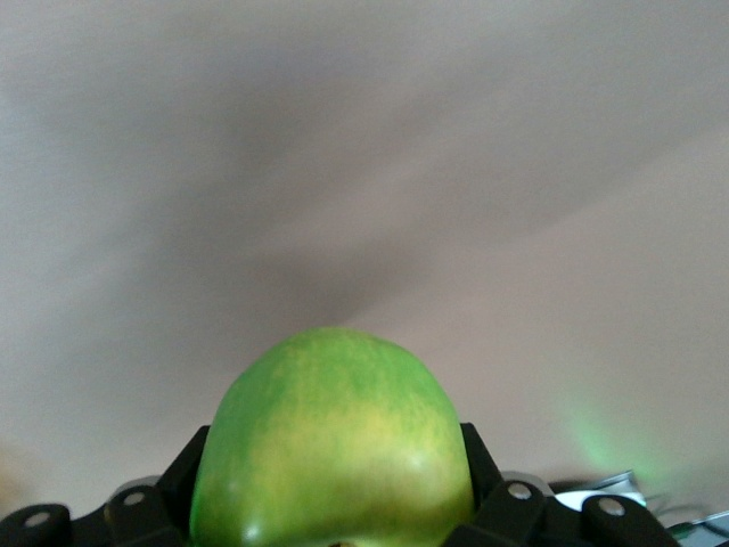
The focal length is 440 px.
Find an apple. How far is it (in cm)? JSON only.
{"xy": [335, 447], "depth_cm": 10.1}
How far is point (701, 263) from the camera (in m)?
0.288
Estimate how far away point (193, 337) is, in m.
0.281
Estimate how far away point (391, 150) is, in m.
0.218
